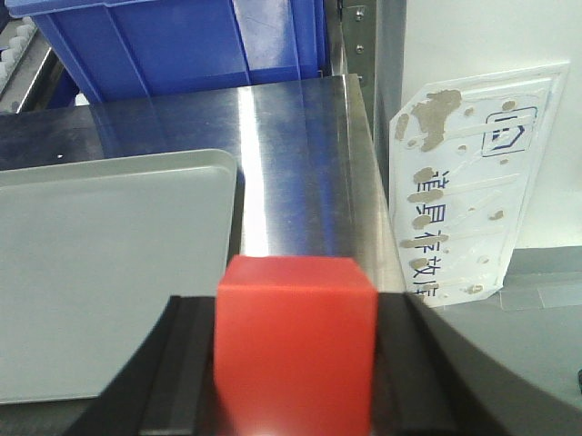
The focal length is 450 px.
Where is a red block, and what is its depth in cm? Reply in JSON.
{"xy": [296, 317], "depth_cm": 9.3}
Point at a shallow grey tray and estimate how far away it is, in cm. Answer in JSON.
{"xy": [104, 238], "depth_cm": 39.7}
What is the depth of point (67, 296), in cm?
35.7
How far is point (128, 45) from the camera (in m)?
0.537
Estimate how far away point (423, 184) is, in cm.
89.5
